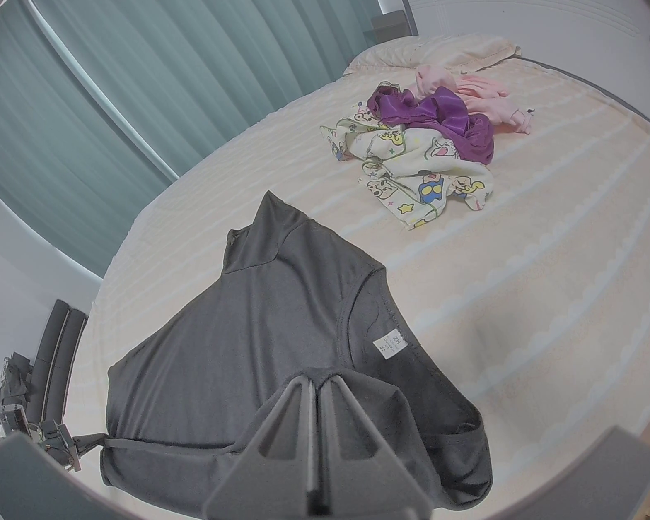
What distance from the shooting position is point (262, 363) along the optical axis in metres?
0.224

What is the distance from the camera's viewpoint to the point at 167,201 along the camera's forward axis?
0.867 meters

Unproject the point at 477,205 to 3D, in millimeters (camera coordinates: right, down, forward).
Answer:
(187, -67, 230)

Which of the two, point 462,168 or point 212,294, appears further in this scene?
point 212,294

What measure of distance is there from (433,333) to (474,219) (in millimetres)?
149

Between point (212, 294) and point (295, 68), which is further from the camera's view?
point (295, 68)

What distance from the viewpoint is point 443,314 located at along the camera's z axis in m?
0.192

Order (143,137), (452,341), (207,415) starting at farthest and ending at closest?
(143,137) → (207,415) → (452,341)

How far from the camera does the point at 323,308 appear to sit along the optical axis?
0.235 m

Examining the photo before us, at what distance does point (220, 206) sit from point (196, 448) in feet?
1.720

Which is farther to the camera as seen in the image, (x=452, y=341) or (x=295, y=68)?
(x=295, y=68)

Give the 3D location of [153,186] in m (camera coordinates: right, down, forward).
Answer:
(-1.276, -0.560, 1.277)

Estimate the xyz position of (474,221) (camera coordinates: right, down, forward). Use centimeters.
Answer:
(18.2, -4.7, 23.0)

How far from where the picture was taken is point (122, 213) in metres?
1.301

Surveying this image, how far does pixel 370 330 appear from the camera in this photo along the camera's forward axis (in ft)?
0.681

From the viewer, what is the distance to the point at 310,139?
0.540 meters

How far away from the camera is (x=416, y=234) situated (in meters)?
0.252

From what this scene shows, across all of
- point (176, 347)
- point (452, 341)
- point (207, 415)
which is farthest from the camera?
point (176, 347)

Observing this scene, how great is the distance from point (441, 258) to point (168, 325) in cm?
44.1

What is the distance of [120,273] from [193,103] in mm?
1103

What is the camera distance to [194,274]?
39.2cm

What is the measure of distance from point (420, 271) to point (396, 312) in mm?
53

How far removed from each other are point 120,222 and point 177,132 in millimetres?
959
